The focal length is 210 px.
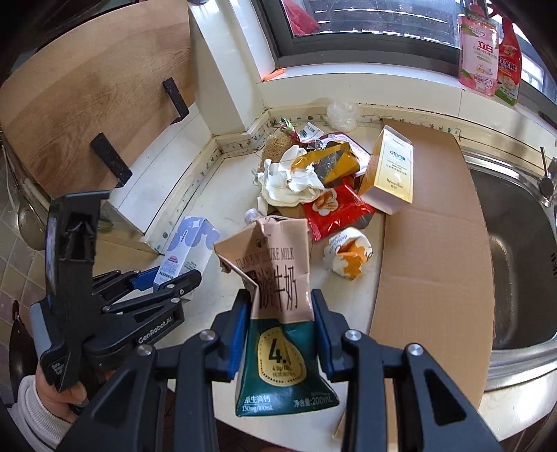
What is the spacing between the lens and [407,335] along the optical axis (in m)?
0.170

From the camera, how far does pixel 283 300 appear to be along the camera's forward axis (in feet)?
0.323

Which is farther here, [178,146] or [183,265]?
[178,146]

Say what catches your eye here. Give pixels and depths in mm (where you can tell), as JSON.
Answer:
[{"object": "crumpled milk carton", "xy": [279, 306], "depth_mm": 99}, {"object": "yellow box", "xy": [390, 174], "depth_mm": 220}, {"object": "sink", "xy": [515, 250]}, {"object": "red snack wrapper", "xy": [336, 210], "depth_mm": 238}]

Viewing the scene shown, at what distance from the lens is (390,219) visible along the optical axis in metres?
0.242

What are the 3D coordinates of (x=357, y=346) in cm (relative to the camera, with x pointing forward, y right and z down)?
(7.1, 3.0, 4.2)

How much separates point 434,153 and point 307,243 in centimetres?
34.6

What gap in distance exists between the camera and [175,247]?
0.205 meters

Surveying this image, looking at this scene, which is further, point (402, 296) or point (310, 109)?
point (310, 109)

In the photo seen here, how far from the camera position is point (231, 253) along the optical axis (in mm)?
112

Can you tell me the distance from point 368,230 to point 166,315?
237mm

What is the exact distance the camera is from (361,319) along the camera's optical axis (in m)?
0.200

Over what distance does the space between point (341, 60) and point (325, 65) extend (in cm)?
4.8

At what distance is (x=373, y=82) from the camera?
30.6 centimetres

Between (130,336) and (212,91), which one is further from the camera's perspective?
(212,91)

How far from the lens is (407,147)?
241 mm

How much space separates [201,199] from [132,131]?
0.612ft

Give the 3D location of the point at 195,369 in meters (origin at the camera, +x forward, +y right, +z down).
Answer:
(0.060, -0.029, 0.046)
